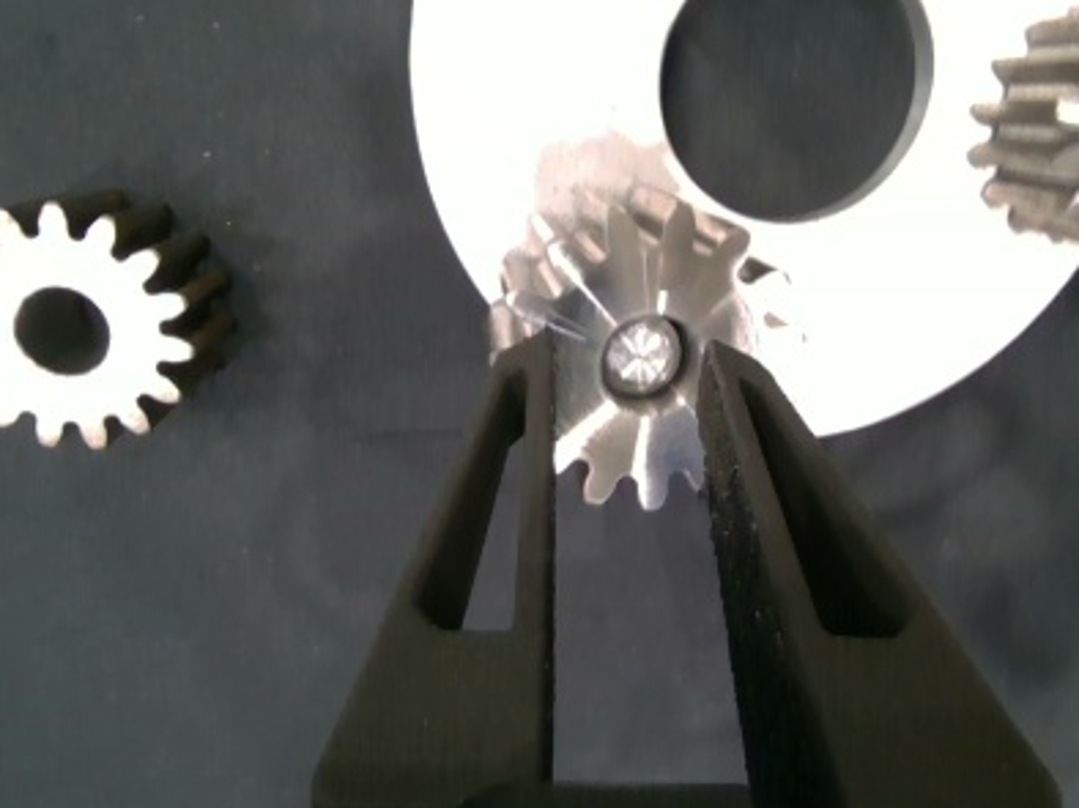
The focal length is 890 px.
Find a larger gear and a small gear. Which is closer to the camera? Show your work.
Larger gear: at (625, 283), depth: about 13.0 cm
Small gear: at (91, 327), depth: about 15.7 cm
Comparison: 13.0 < 15.7
Answer: larger gear
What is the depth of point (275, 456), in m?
0.182
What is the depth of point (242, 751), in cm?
20.4
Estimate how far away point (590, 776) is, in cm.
21.4
